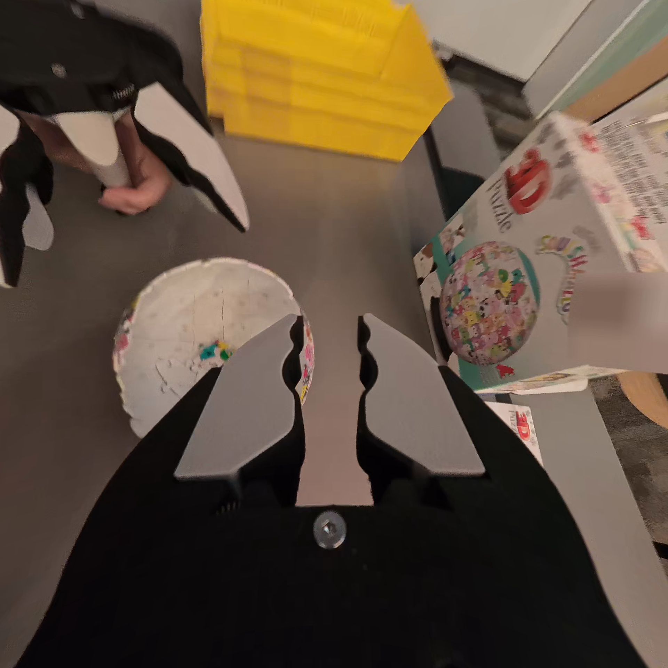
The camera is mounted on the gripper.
the spot at x=89, y=659 distance from viewpoint: 4 cm
distance from camera to the spot at x=447, y=122: 54 cm
viewer distance to the spot at x=631, y=157: 26 cm
front-most of the spot at x=30, y=306, the spot at x=485, y=138: the spot at x=30, y=306
the spot at x=303, y=498 depth estimate: 24 cm
sensor-to-spot at x=47, y=50 distance: 14 cm
Euclidean the spot at x=447, y=122–the spot at x=303, y=498: 67 cm
